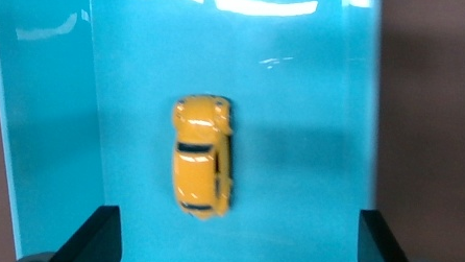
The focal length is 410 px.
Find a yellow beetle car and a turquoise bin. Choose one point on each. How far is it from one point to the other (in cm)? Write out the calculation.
Yellow beetle car: at (201, 117), depth ≈ 32.7 cm
Turquoise bin: at (108, 32), depth ≈ 34.9 cm
Offset across the image ≈ 11.0 cm
Depth offset = 34.9 − 32.7 = 2.2 cm
Distance = √(offset across the image² + depth offset²) = √(11.0² + 2.2²) = 11.2 cm
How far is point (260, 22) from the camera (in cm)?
32.9
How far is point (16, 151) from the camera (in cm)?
27.2
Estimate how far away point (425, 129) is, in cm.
32.3
